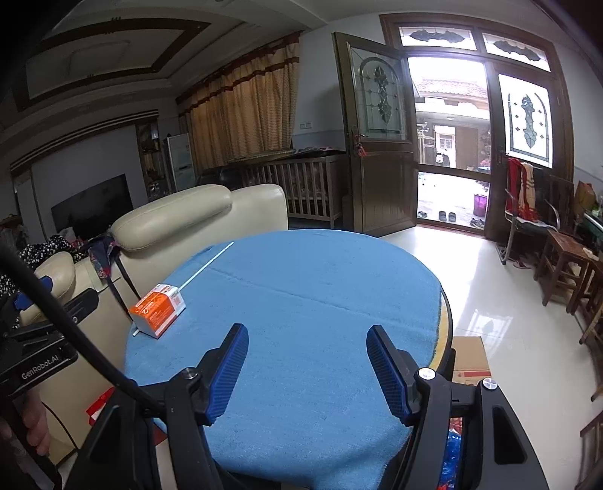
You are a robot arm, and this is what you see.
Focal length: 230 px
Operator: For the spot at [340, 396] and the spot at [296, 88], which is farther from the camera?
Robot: The spot at [296, 88]
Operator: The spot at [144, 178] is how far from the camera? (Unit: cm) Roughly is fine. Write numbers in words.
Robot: Three hundred forty-four centimetres
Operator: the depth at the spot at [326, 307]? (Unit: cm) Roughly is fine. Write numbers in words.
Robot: Fifty-two centimetres
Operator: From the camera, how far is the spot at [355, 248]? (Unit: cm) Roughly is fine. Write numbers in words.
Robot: Seventy-seven centimetres
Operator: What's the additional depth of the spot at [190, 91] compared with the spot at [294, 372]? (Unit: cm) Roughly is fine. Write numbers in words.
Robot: Two hundred seventy-two centimetres
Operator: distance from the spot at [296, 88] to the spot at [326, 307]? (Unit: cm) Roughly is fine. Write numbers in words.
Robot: Three hundred two centimetres
